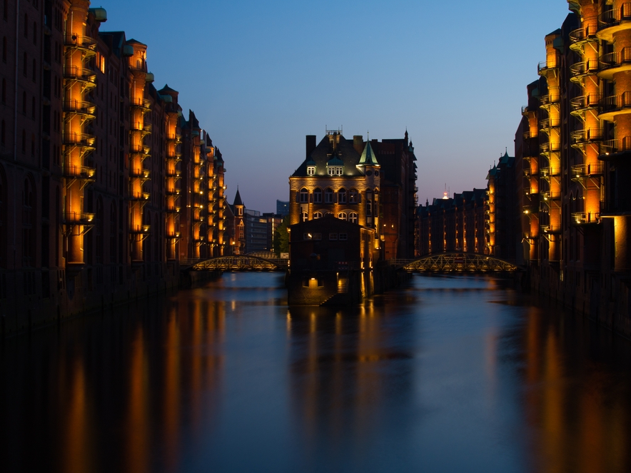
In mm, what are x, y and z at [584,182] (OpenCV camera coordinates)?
(18363, -3697, 53946)

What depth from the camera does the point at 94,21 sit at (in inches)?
2536

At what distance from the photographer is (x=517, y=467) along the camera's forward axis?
73.9 ft

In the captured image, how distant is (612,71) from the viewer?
139 feet

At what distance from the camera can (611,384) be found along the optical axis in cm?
3384

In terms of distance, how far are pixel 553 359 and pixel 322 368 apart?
12.3m

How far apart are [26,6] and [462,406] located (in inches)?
1412

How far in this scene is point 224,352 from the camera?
45488 millimetres

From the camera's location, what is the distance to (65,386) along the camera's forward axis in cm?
3394

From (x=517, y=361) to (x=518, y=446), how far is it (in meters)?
17.5

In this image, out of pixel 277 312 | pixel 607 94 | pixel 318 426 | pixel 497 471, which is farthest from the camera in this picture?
pixel 277 312

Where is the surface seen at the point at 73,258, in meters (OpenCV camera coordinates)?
(-17.44, 1.59, 57.52)

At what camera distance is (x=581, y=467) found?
72.8 feet

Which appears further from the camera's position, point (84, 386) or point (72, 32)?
point (72, 32)

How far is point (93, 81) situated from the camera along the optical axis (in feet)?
193

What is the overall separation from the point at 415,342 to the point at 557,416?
70.2ft

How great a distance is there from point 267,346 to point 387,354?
7724 mm

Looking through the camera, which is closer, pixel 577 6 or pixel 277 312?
pixel 577 6

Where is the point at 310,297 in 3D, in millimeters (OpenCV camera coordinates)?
(-433, 5677, 74450)

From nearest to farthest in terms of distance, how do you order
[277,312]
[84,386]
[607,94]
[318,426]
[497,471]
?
[497,471] < [318,426] < [84,386] < [607,94] < [277,312]

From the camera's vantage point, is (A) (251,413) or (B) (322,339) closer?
(A) (251,413)

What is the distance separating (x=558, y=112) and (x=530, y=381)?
4405cm

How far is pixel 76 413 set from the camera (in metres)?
28.8
